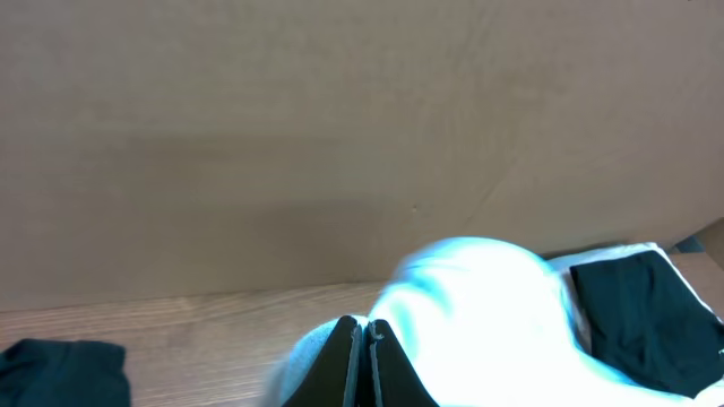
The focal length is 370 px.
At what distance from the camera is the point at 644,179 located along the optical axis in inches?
21.89

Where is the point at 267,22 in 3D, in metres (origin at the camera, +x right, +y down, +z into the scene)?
(-0.066, -0.126, 0.252)

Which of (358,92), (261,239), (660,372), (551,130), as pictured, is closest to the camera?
(358,92)

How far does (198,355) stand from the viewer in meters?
0.53

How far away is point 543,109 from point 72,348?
0.67 meters

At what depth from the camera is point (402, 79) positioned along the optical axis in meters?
0.31

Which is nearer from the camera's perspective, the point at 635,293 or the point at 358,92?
the point at 358,92

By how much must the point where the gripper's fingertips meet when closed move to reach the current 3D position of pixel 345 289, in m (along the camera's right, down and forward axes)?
(-0.030, 0.115, 0.545)

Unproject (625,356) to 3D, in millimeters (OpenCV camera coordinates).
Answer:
(385, 224, 535)

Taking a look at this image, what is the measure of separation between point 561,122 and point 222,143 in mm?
358

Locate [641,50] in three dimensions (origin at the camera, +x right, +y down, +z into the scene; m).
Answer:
(0.262, -0.145, 0.342)

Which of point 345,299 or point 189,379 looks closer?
point 189,379

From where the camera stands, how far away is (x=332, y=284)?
63.7 cm

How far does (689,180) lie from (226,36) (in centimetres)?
71.6

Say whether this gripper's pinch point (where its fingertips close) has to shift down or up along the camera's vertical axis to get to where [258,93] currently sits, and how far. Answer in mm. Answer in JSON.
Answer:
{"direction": "up", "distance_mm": 124}

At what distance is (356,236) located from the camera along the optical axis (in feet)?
1.71

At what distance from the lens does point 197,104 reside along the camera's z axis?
0.975 feet

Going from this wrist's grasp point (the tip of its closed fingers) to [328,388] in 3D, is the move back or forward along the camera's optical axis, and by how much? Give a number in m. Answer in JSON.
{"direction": "back", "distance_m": 0.036}

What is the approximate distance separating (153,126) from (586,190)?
22.34 inches

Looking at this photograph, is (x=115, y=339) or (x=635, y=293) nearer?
(x=115, y=339)

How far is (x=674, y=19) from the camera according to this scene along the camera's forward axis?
32.1cm

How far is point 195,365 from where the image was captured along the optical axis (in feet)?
1.70

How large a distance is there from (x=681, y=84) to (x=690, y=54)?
0.144ft

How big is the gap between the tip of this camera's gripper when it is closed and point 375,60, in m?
0.25

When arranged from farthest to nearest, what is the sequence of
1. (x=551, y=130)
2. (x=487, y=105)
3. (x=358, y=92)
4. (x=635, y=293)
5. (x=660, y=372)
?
(x=635, y=293) → (x=660, y=372) → (x=551, y=130) → (x=487, y=105) → (x=358, y=92)

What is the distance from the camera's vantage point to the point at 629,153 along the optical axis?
487 mm

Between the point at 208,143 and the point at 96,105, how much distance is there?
0.283 ft
